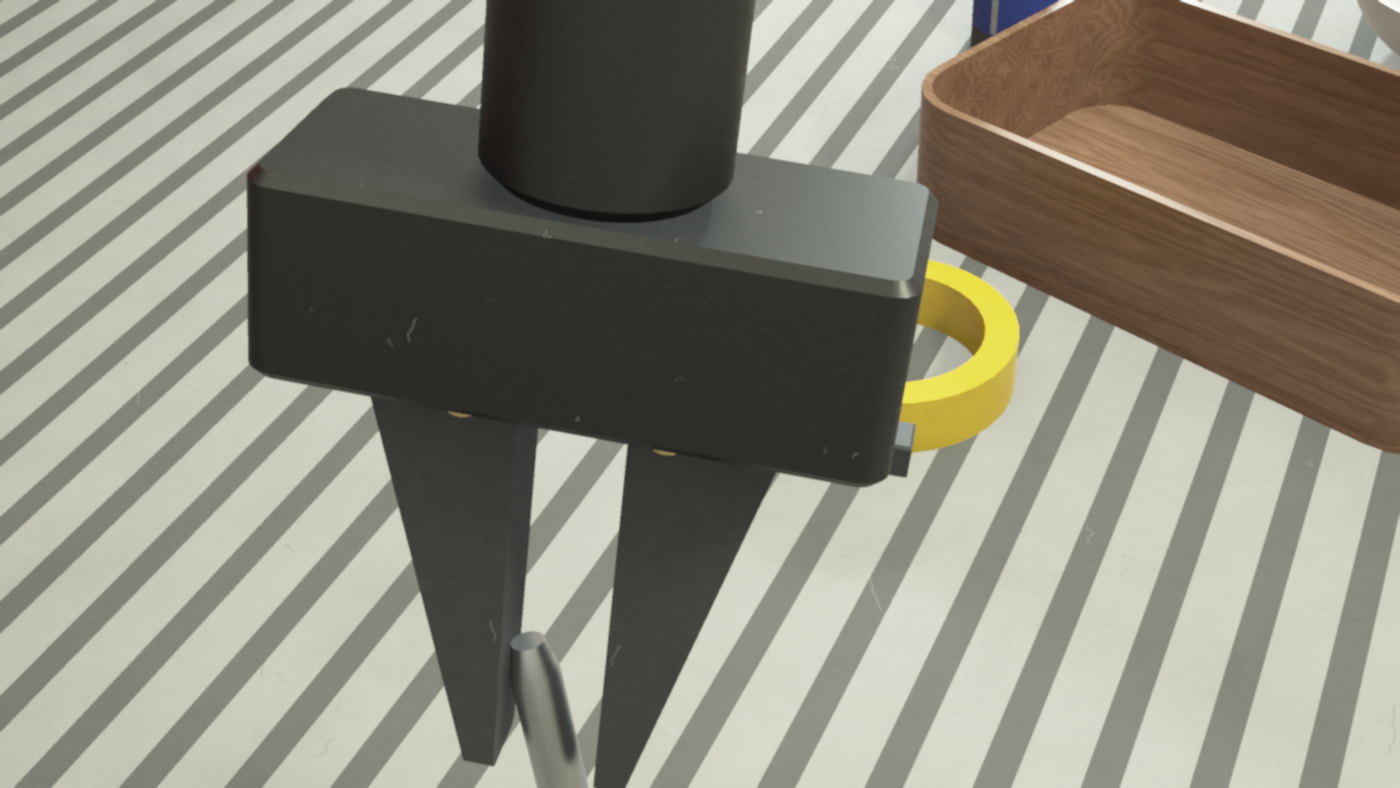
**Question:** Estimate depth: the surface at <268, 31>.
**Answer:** 102.9 cm

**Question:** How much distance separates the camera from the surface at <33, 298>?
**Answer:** 82.6 cm

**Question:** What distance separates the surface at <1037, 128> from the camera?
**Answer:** 91.4 cm

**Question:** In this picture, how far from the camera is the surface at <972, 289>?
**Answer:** 77.2 cm

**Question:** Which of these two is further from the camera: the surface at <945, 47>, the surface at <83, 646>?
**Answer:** The surface at <945, 47>

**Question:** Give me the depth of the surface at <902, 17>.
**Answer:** 102.5 cm

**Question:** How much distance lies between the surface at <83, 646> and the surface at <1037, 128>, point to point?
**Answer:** 50.1 cm

